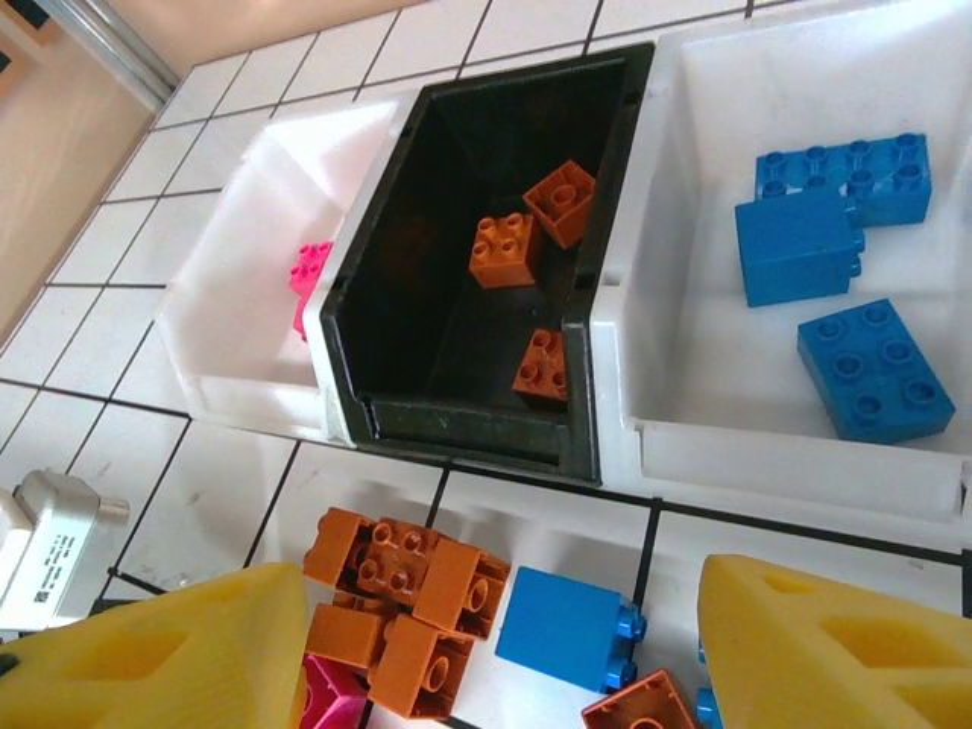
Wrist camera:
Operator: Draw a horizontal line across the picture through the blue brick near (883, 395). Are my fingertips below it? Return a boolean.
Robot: True.
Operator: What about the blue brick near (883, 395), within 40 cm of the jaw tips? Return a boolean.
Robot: True
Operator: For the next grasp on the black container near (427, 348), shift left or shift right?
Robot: Left.
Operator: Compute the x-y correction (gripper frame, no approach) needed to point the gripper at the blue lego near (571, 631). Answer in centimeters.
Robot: 2.7 cm right, then 9.5 cm down.
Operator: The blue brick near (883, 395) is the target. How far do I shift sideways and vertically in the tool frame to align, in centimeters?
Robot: 13.3 cm right, then 2.5 cm down.
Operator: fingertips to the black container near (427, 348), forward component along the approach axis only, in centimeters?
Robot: 21.5 cm.
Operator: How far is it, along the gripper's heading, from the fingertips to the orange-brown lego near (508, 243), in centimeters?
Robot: 23.4 cm.
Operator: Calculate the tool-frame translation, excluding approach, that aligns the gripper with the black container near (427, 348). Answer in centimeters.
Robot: 3.3 cm left, then 5.6 cm down.
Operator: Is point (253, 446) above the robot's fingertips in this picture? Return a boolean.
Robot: True.
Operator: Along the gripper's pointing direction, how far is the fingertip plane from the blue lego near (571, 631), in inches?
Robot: 2.9 in.
